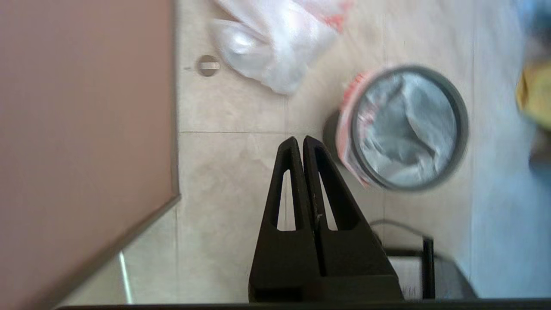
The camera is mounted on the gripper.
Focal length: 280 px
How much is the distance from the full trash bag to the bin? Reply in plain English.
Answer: The full trash bag and the bin are 17.1 inches apart.
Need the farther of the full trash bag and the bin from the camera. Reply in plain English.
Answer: For the full trash bag versus the bin, the deeper object is the full trash bag.
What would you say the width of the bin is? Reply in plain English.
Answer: From the image, the width of the bin is estimated at 10.6 inches.
